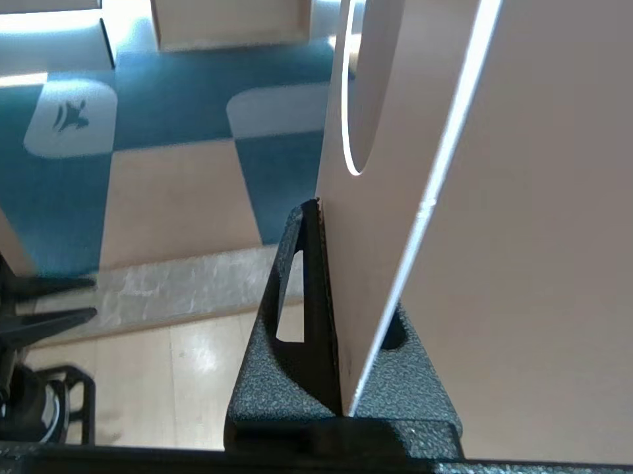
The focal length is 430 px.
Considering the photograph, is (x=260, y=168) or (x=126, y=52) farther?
(x=126, y=52)

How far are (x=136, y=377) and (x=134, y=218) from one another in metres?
0.598

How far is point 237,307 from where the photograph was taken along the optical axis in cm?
121.3

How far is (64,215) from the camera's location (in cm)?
143.3

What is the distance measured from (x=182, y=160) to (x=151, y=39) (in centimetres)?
124.8

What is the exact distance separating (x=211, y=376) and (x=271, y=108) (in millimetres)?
1322

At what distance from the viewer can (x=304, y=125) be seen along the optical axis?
74.38 inches

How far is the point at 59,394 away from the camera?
0.473m

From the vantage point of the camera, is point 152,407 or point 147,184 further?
point 147,184

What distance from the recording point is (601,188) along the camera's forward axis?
1.237 feet

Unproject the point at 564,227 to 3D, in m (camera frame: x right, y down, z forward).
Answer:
(0.232, -0.009, 0.421)

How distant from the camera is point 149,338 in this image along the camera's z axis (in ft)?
3.704

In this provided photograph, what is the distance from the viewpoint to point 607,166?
369 mm

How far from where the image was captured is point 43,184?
1.542 m

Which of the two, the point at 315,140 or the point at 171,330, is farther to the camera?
the point at 315,140

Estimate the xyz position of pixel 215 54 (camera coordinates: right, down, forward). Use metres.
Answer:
(-0.578, -1.034, 2.365)

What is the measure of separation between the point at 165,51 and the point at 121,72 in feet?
1.050
